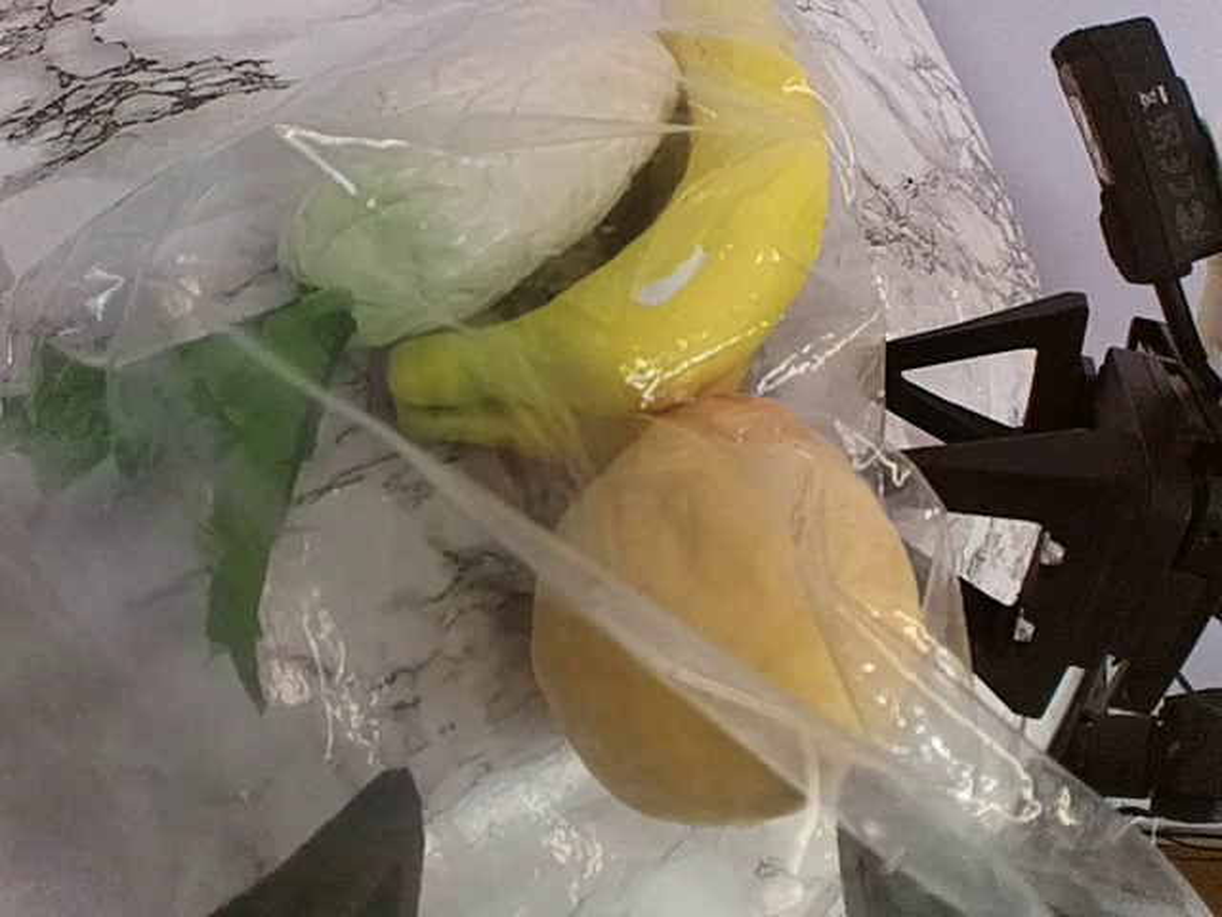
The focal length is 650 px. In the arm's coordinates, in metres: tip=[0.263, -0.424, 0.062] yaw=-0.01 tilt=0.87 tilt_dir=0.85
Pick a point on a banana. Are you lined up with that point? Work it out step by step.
Banana: pixel (669, 323)
Going straight down, the gripper lands at: (490, 748)
Gap right in the picture ~ 0.007 m
Gap up in the picture ~ 0.080 m
Picture right, in the arm's axes = (cos(yaw), sin(yaw)) = (cos(-0.01), sin(-0.01)) = (1.000, -0.010)
Picture up, in the arm's axes = (-sin(yaw), cos(yaw)) = (0.010, 1.000)
Move = gap right * picture right + gap up * picture up = 0.007 * (1.000, -0.010) + 0.080 * (0.010, 1.000) = (0.008, 0.080) m
New position = tip + move = (0.263, -0.424) + (0.008, 0.080) = (0.271, -0.344) m
Length of the move = sqrt(0.008**2 + 0.080**2) = 0.080 m
Lined up (within 0.02 m)? 0.080 >= 0.02, so no
